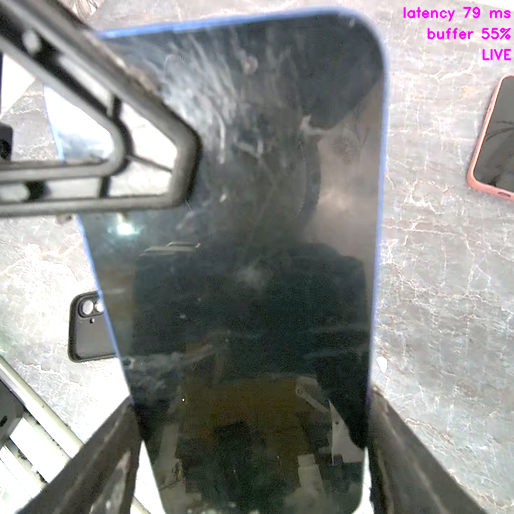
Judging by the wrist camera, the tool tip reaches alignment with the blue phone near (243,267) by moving up.
